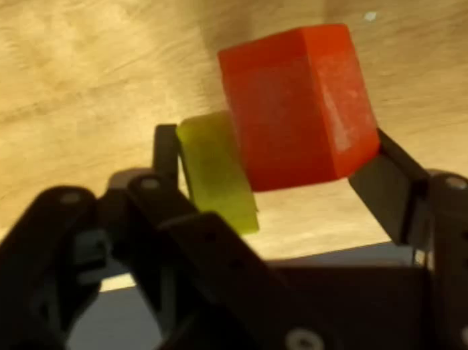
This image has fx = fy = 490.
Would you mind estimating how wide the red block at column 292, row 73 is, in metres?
~0.043 metres
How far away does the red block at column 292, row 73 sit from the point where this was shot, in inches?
~5.5 inches
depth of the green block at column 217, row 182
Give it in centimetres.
~15.6 centimetres
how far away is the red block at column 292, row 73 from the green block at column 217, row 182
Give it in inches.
~1.7 inches
